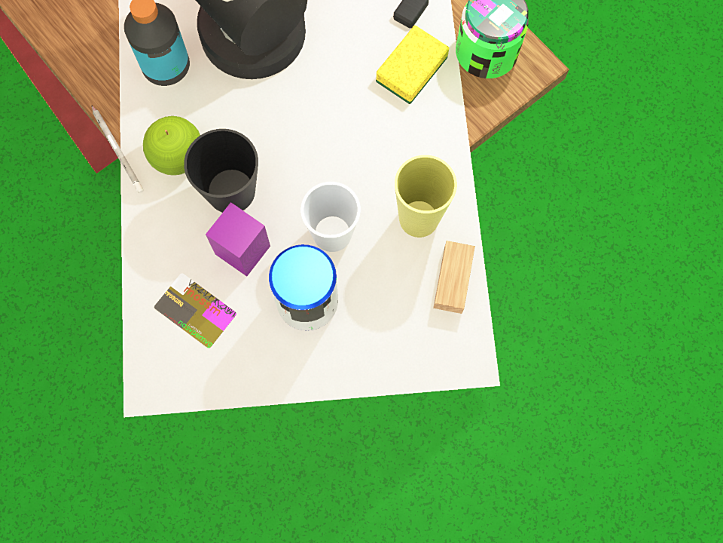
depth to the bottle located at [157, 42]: 109.5 cm
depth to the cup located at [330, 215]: 113.1 cm
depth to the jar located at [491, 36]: 110.0 cm
